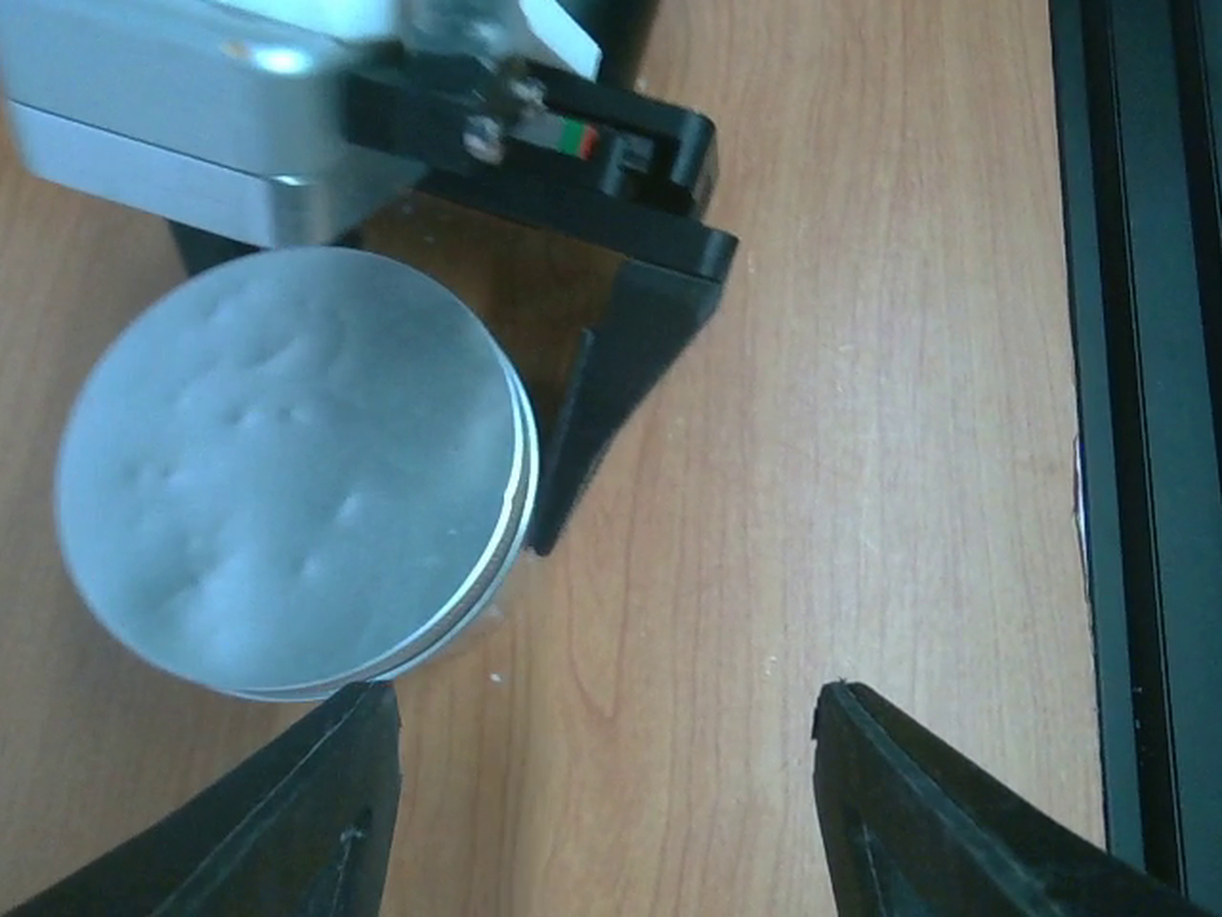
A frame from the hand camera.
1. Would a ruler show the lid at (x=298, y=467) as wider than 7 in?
No.
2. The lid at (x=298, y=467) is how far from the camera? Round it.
5 in.
